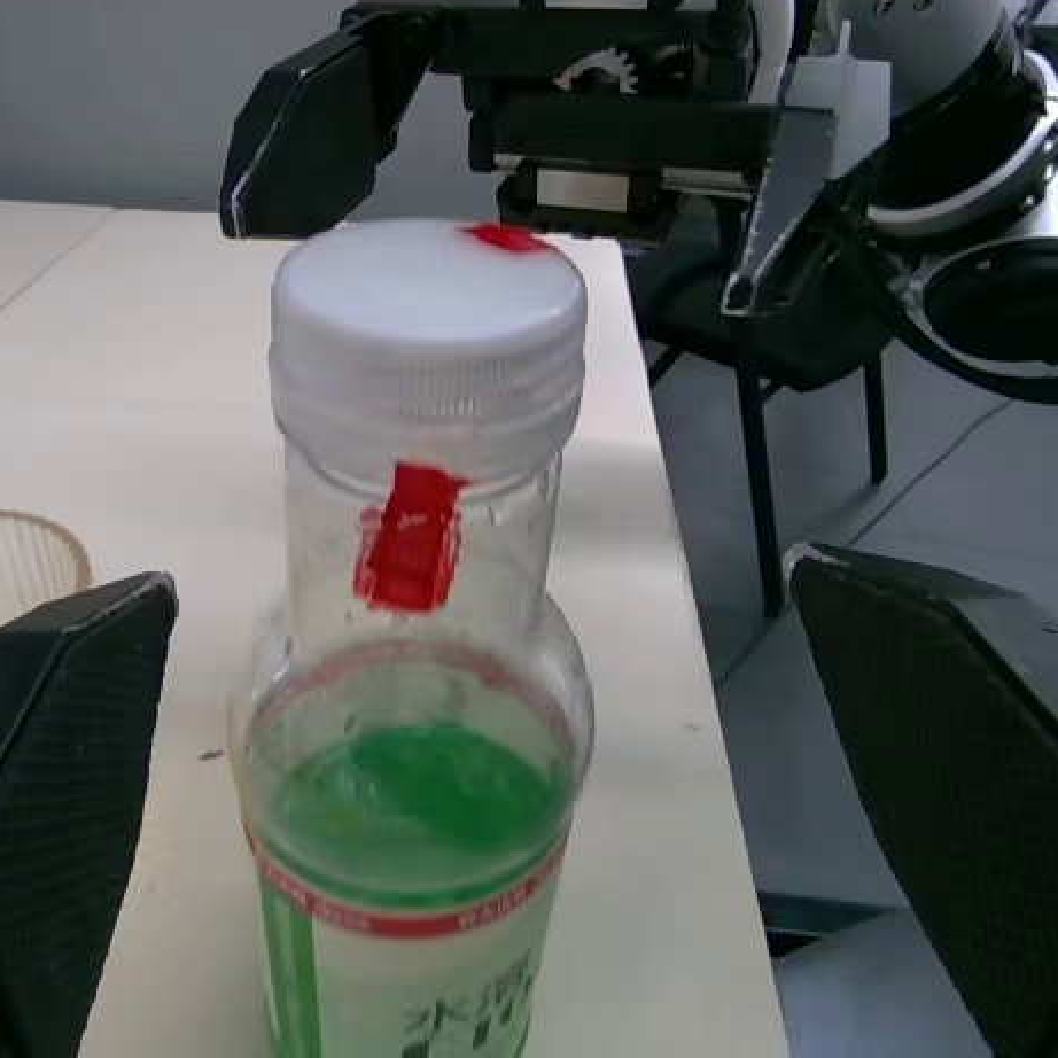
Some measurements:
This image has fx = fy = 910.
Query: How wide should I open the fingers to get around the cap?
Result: 1.4in
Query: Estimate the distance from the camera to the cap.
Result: 3.9in
